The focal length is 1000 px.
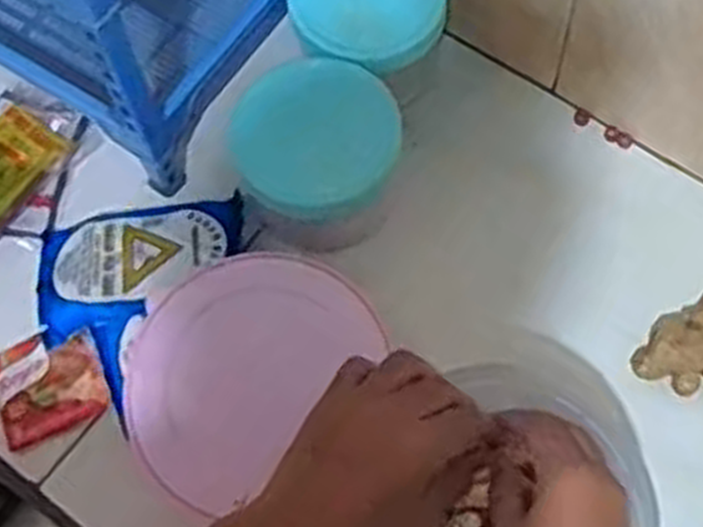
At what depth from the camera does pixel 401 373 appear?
60.0 centimetres

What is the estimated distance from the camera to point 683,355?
2.438 feet

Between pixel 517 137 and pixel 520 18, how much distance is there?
4.13 inches

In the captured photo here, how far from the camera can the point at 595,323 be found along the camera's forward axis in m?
0.780

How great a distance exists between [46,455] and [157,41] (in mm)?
350

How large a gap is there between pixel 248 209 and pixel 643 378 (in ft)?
1.092

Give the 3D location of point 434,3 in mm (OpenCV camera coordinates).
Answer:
(69, -213, 798)

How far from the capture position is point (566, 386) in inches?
30.52

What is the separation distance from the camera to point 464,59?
0.887 m

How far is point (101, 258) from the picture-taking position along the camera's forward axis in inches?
31.25

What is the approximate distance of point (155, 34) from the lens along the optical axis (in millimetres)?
877

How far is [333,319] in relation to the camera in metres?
0.759

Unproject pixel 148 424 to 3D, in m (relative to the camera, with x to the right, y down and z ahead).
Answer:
(-0.137, 0.108, 0.728)

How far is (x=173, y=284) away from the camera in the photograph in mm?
763

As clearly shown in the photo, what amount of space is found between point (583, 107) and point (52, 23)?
20.29 inches

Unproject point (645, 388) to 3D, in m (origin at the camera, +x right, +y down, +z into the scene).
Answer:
(0.224, 0.093, 0.761)
